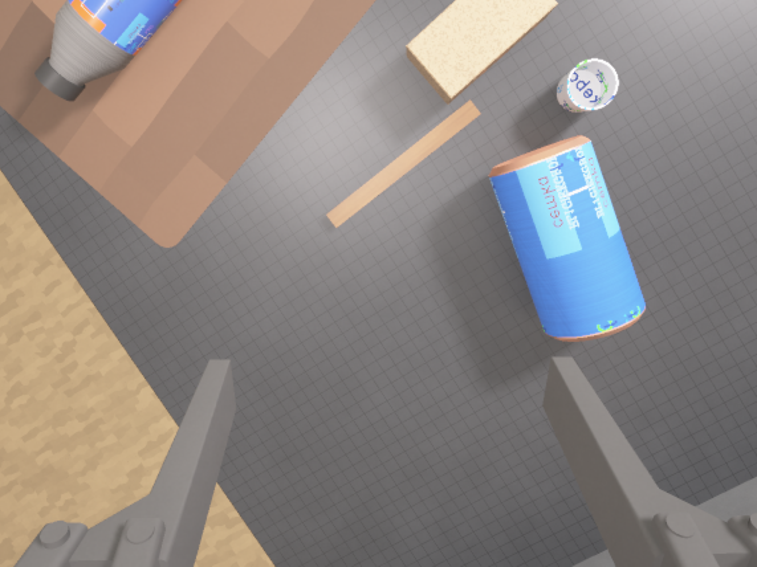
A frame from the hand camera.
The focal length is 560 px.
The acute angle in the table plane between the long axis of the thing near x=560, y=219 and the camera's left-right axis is 69 degrees.
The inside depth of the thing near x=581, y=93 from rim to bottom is 3 centimetres.
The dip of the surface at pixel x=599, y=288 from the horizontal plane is 5 degrees.
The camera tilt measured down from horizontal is 78 degrees.
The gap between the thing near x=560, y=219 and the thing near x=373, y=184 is 4 centimetres.
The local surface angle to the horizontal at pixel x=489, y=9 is 0 degrees.
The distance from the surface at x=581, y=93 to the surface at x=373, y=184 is 16 centimetres.
